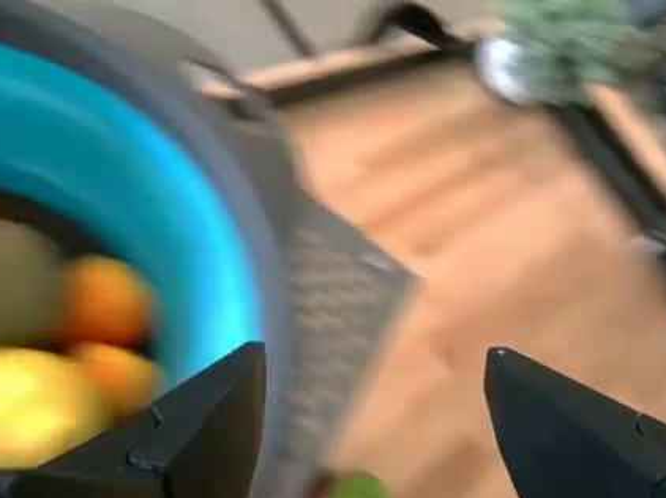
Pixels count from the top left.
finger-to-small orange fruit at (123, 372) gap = 10.3 cm
